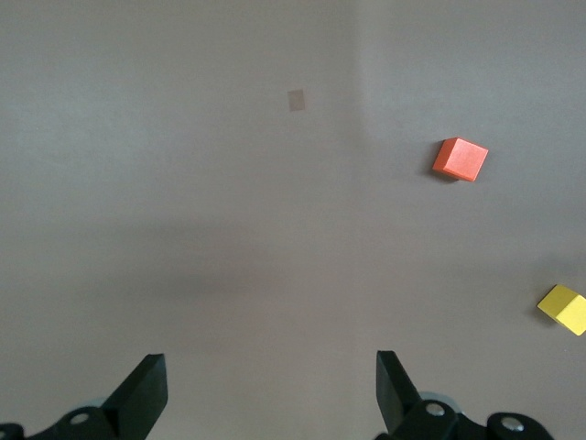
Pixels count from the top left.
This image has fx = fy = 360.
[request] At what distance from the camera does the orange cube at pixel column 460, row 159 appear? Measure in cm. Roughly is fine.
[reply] Around 50 centimetres.
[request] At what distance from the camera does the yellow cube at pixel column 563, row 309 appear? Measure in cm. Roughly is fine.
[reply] It's roughly 54 centimetres from the lens.
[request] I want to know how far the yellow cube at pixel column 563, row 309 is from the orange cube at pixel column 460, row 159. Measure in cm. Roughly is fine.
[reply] Roughly 29 centimetres in a straight line.
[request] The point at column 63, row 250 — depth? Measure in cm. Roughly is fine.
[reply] About 59 centimetres from the camera.
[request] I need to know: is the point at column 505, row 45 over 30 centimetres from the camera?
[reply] Yes
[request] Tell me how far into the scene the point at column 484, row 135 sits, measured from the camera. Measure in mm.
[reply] Approximately 538 millimetres.
